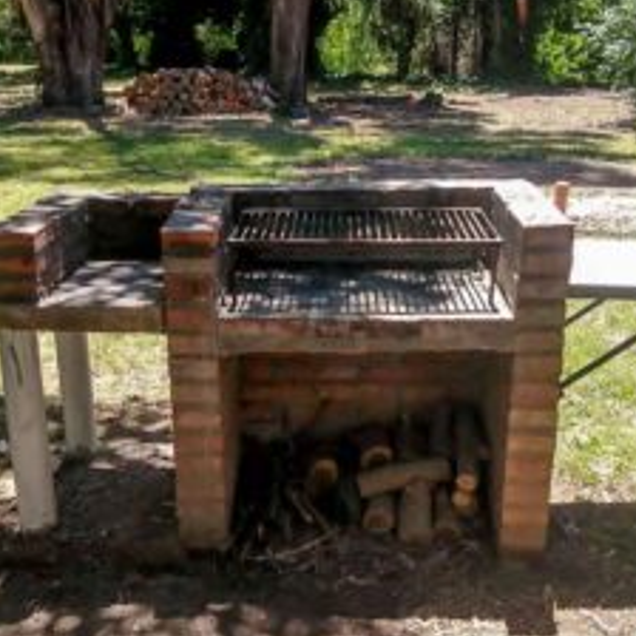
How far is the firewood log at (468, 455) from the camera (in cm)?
374.3
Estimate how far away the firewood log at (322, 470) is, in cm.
379.5
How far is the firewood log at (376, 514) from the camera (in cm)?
362.3
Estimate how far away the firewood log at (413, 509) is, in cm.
360.2
